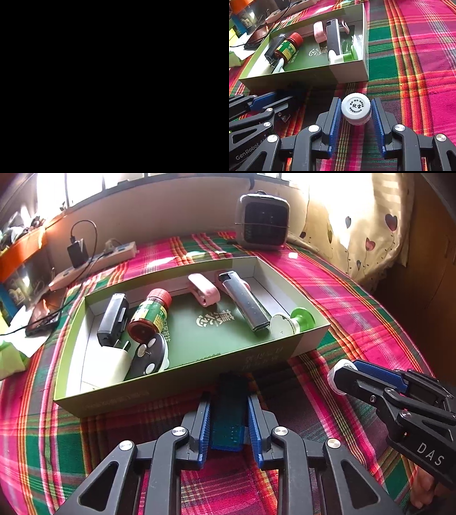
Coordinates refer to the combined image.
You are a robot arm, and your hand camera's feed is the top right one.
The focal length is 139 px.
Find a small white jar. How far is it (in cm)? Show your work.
Location: (356, 111)
Endpoints: (356, 92), (356, 125)
Span in the image = 125 − 92 = 33 px
Actual span ≈ 3.0 cm
Distance from the camera = focal length × actual span / span in the image = 139 × 3.0 / 33 = 12.6 cm
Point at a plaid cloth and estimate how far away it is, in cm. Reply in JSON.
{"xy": [446, 50], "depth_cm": 15.8}
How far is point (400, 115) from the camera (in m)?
0.124
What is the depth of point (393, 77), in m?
0.157
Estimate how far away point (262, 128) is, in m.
0.090
